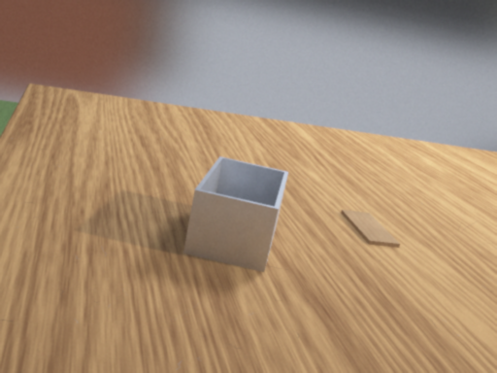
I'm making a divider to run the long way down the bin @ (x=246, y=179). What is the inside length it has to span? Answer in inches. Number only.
4

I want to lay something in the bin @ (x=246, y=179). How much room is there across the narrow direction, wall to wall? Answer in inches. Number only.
2

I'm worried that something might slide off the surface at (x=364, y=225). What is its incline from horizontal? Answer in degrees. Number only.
1

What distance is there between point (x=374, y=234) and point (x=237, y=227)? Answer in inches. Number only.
7

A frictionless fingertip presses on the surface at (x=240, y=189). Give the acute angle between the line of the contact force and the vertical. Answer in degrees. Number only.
90

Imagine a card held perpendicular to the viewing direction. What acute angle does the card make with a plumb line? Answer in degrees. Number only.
17

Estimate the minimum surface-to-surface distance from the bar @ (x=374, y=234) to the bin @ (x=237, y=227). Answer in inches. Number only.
3

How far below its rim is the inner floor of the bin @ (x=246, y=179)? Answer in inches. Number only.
2

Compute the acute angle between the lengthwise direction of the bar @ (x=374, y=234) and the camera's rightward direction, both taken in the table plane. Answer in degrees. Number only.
79

